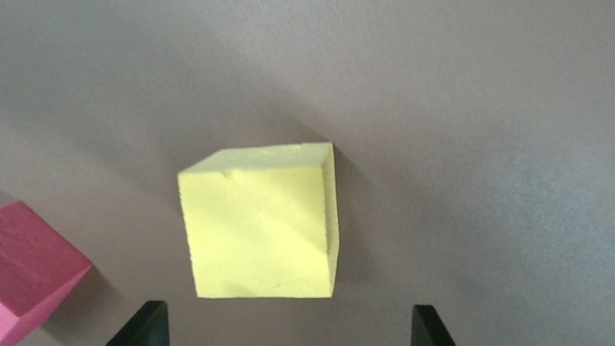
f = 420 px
vertical aim offset for the yellow block seen at (260, 205), gripper frame: up by 4.6 centimeters
gripper advance needed to reach the red block seen at (27, 267): 6.0 centimeters
shift to point the jaws at the red block seen at (27, 267): left by 14.8 centimeters, then up by 0.4 centimeters
the yellow block seen at (260, 205) sideways distance from gripper: left by 1.4 centimeters
gripper approach offset of the yellow block seen at (260, 205): 1.6 centimeters
